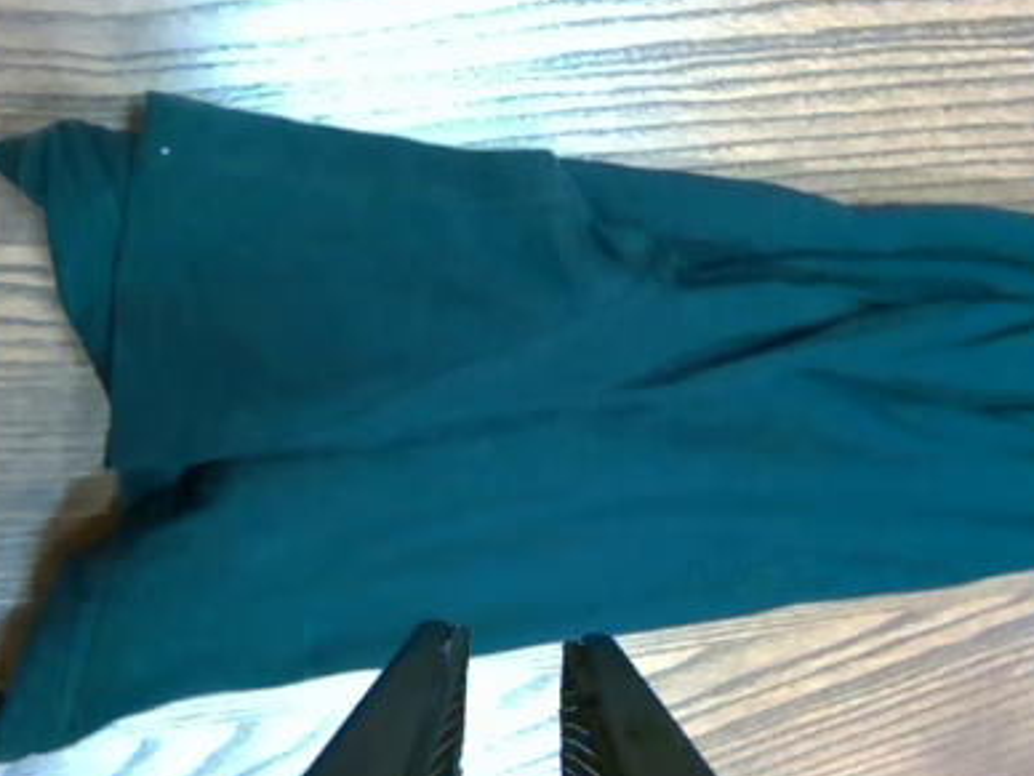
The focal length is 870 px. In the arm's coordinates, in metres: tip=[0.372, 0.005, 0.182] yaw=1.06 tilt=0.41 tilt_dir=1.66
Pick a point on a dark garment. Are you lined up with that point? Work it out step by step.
Dark garment: at (544, 398)
Going straight down, the gripper lands at: (314, 345)
Gap right in the picture ≈ 0.074 m
Gap up in the picture ≈ -0.023 m
Picture right, in the arm's axes = (cos(yaw), sin(yaw)) = (cos(1.06), sin(1.06)) = (0.489, 0.872)
Picture up, in the arm's axes = (-sin(yaw), cos(yaw)) = (-0.872, 0.489)
Move = gap right × picture right + gap up × picture up = 0.074 × (0.489, 0.872) + (-0.023) × (-0.872, 0.489) = (0.056, 0.053) m
Goal = tip + move = (0.372, 0.005) + (0.056, 0.053) = (0.428, 0.058) m
Length of the move = √(0.056² + 0.053²) = 0.077 m
Lined up (within 0.02 m)? 0.077 ≥ 0.02, so no
